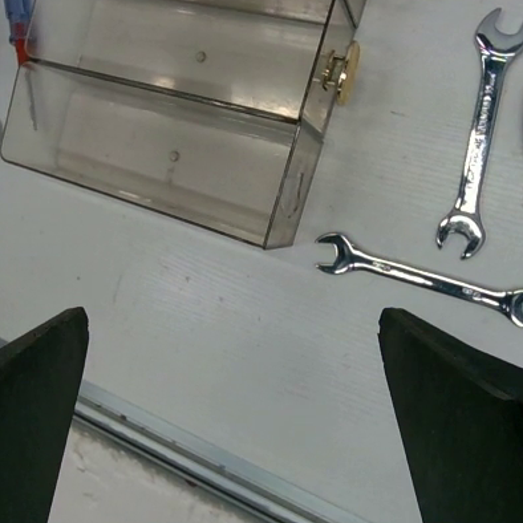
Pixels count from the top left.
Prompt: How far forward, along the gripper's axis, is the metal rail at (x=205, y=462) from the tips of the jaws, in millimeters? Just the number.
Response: 56

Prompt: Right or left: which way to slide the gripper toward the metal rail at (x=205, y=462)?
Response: left

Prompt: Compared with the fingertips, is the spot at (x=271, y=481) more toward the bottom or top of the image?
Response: bottom

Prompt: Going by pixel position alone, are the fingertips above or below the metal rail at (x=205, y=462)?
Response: above

